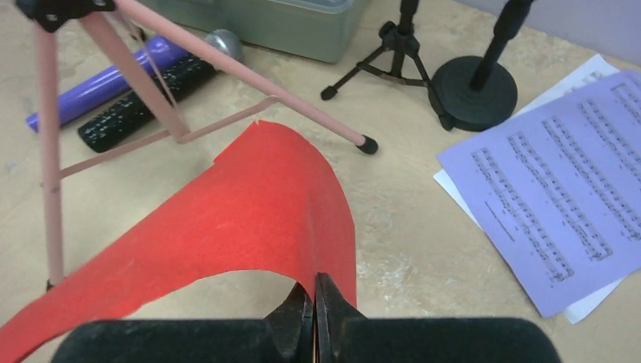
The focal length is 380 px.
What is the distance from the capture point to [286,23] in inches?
18.24

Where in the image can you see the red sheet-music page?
(233,210)

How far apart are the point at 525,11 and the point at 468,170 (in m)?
0.17

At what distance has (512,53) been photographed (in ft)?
1.69

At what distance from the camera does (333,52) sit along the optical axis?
49.3cm

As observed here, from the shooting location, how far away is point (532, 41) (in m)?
0.52

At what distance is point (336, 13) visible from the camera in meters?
0.42

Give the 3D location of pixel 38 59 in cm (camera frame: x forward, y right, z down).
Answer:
(26.4, -19.9, -8.6)

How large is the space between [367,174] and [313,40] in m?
0.18

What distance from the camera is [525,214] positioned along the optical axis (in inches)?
16.66

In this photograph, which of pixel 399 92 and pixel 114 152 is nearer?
pixel 114 152

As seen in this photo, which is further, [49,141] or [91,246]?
[91,246]

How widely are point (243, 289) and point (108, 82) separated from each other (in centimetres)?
32.7

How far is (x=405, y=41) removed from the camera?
0.42 metres

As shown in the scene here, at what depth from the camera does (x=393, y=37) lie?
42.2 centimetres

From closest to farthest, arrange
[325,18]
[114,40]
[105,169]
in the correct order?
[114,40] → [325,18] → [105,169]

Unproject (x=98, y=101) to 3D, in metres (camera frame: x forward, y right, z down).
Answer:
(0.501, -0.296, -0.107)

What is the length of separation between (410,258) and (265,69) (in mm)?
317
